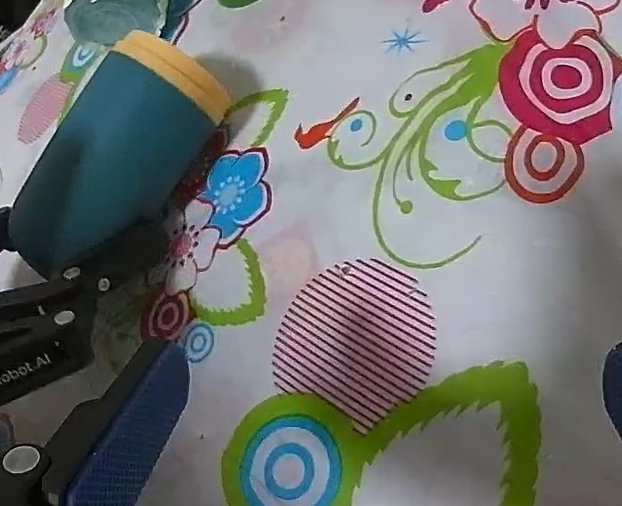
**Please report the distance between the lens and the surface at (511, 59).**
19.2cm

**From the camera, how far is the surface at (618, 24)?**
17.5cm

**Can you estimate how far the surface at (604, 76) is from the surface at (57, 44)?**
39.1cm

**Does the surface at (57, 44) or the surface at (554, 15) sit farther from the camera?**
the surface at (57, 44)

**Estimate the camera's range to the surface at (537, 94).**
18.2cm

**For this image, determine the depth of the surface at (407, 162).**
19.8cm

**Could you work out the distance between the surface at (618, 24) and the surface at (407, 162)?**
10.2cm

